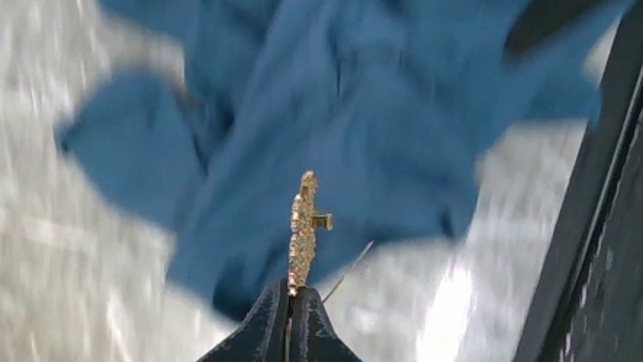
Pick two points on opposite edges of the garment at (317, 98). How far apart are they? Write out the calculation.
Real size ≈ 35.6 cm
Edges: (89, 98), (600, 98)
Apparent size = 600 - 89 = 511 px
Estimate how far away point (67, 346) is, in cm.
44.9
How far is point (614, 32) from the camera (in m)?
0.406
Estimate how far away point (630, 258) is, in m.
0.418
